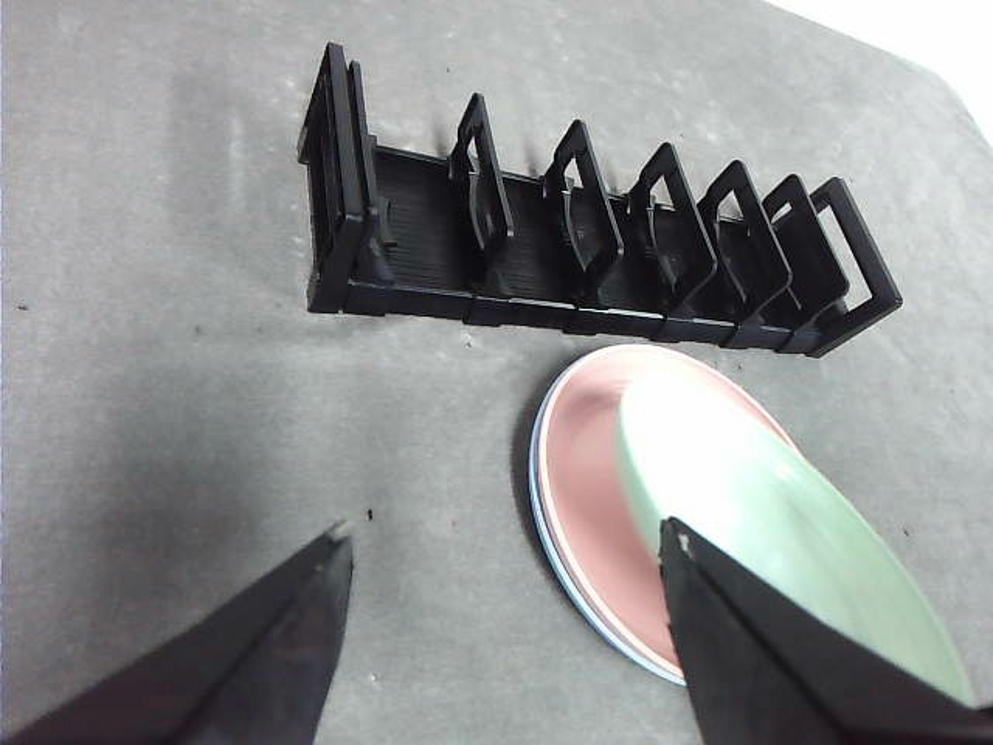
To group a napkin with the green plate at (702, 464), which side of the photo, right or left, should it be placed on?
right
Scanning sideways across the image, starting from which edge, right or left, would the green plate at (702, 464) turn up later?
left
